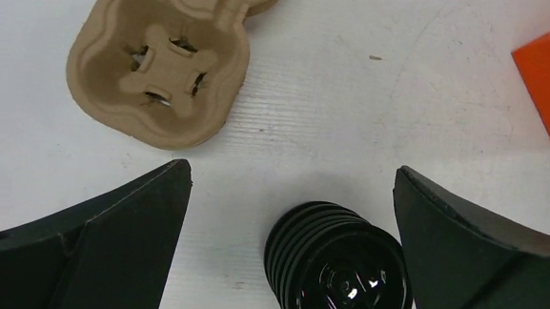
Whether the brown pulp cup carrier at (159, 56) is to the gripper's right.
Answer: No.
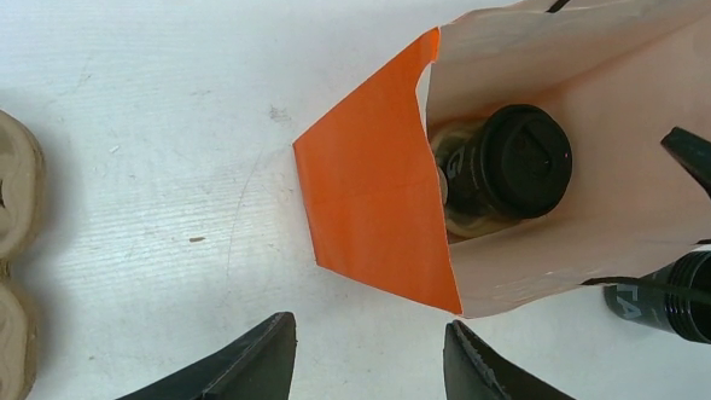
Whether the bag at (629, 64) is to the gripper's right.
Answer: Yes.
